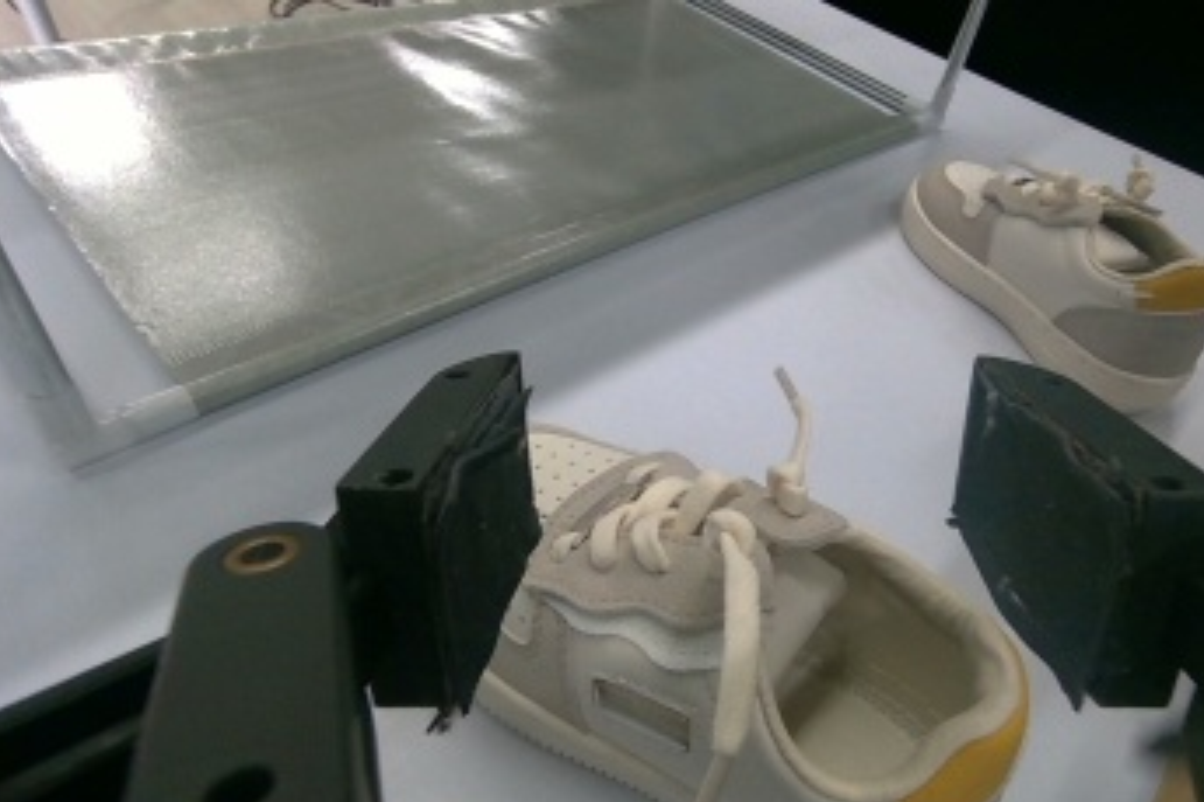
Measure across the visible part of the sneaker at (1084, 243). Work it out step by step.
True size ≈ 8.6 cm
Edge pixels: (1010, 328), (1147, 174)
Apparent size = sqrt((1147 - 1010)^2 + (328 - 174)^2) = 206 px
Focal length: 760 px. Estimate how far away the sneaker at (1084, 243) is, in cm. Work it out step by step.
Distance from the camera = focal length * true size / apparent size = 760 * 8.6 / 206 = 31.7 cm
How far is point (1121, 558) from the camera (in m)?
0.073
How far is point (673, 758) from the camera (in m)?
0.153
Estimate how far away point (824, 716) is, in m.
0.166
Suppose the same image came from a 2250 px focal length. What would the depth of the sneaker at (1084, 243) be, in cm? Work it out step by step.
Distance from the camera = focal length * true size / apparent size = 2250 * 8.6 / 206 = 93.9 cm
